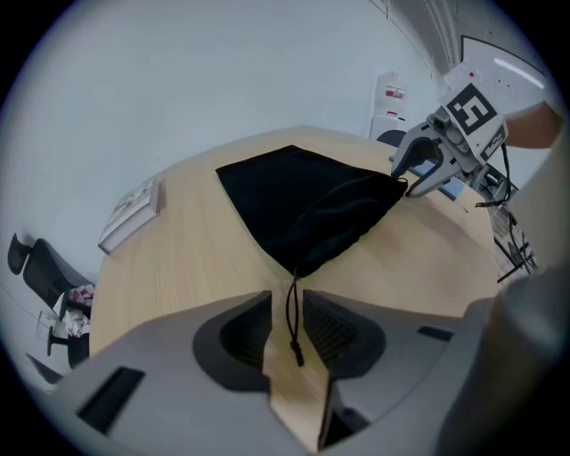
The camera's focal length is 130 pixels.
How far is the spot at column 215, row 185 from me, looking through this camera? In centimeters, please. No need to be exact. Roughly 27 centimeters
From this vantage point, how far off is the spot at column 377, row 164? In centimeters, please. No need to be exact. Roughly 28 centimeters
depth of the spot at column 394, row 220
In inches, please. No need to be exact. Roughly 6 inches
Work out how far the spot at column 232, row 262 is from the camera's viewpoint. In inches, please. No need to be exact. Roughly 5 inches
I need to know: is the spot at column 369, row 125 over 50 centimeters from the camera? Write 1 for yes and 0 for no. 1
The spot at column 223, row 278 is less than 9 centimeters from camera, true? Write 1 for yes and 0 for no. 0
